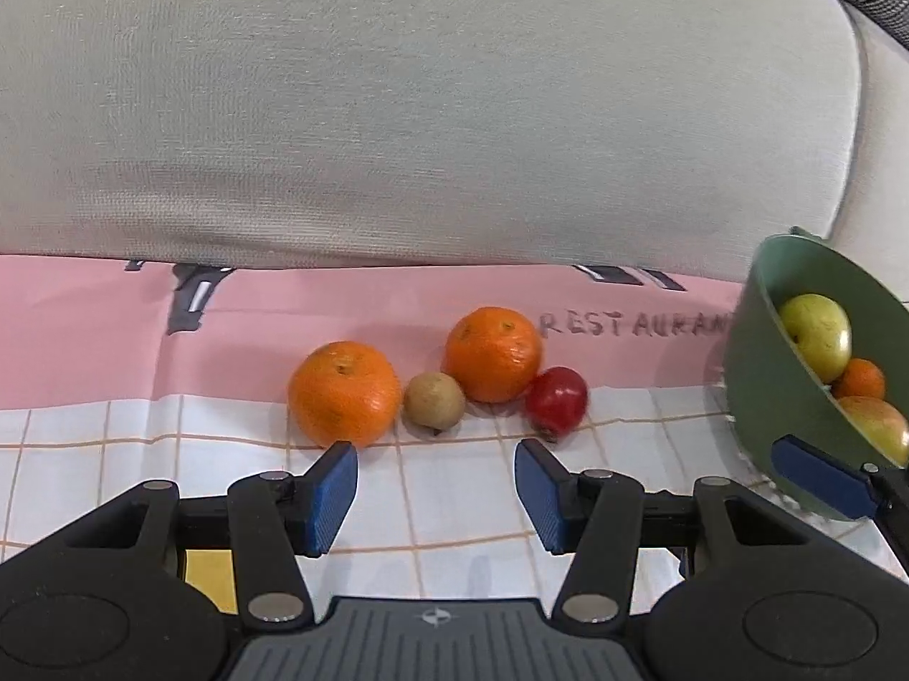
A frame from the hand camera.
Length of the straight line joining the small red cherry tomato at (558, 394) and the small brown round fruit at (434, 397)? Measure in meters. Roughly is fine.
0.06 meters.

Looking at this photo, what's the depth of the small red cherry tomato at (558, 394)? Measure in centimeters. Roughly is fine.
24 centimeters.

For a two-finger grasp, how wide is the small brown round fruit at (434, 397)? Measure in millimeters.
28 millimeters.

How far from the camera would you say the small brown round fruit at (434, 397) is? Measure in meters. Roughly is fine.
0.23 meters.

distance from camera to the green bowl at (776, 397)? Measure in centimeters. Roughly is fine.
22 centimeters.

